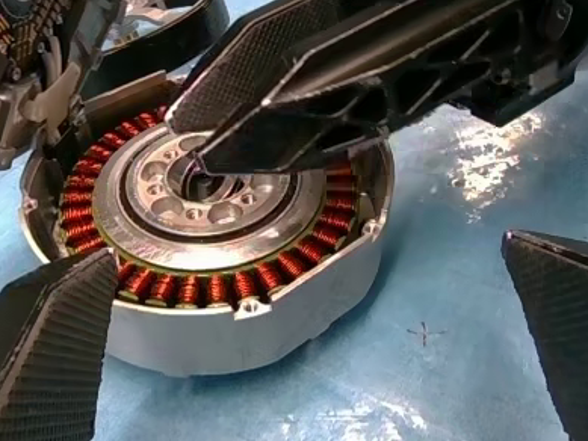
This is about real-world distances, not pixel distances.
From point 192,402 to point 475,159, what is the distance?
122 mm

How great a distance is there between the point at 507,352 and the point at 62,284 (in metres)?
0.115

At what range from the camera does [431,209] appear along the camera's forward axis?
188 mm

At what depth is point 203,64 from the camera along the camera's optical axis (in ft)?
0.447

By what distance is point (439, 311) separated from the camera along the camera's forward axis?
0.162 metres

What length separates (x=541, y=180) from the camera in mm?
197

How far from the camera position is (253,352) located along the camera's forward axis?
0.134 meters

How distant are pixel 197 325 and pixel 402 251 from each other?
0.075 m

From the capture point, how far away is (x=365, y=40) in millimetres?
112

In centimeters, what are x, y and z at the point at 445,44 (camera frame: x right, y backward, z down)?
(2.9, -11.4, -3.4)

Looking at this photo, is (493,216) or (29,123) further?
(493,216)

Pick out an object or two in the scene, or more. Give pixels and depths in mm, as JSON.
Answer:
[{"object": "motor housing", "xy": [222, 268], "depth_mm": 133}]

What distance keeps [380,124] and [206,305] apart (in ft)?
0.176

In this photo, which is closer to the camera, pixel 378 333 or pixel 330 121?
pixel 330 121

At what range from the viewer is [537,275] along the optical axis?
0.321 feet

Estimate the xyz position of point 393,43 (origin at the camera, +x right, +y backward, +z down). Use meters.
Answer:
(0.019, -0.112, -0.034)

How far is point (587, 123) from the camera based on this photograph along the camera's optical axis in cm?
21.6
